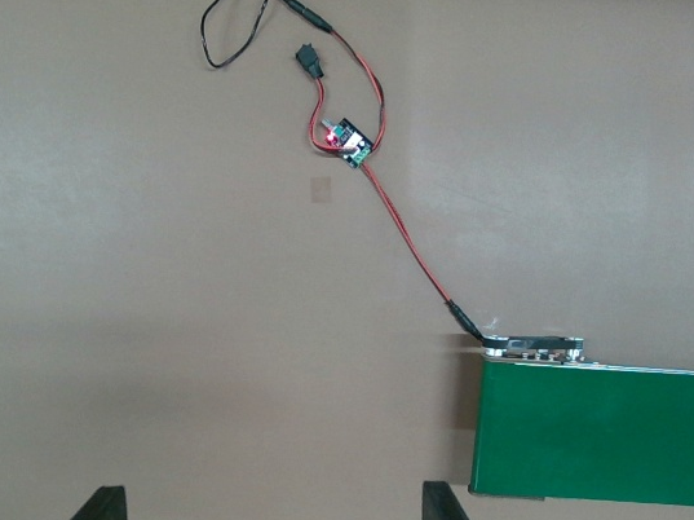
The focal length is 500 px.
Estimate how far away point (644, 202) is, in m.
0.58
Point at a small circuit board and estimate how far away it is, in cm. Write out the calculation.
Pixel: (344, 135)
Edges: (332, 125), (365, 158)
Span in pixels = sqrt((365 - 332)**2 + (158 - 125)**2) = 47 px
Actual span ~ 5.3 cm
Depth = focal length * actual span / span in pixels = 500 * 5.3 / 47 = 56.4 cm
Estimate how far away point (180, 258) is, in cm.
59.7
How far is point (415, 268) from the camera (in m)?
0.59
